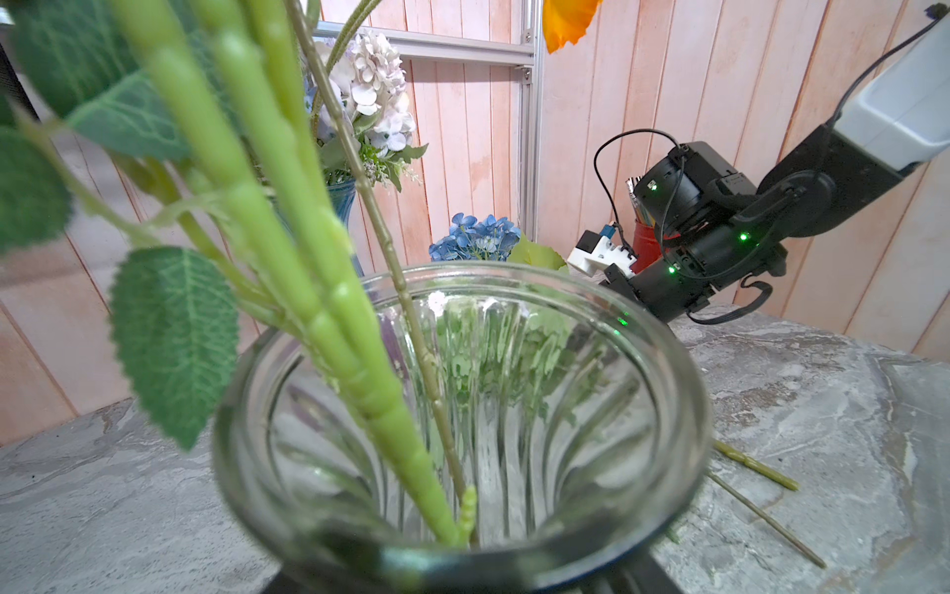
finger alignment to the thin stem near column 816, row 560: right: 9.1 inches; down: 6.0 inches
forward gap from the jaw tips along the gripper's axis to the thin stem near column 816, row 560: 2.4 inches
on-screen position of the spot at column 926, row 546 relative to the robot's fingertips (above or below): below
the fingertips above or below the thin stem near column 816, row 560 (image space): above
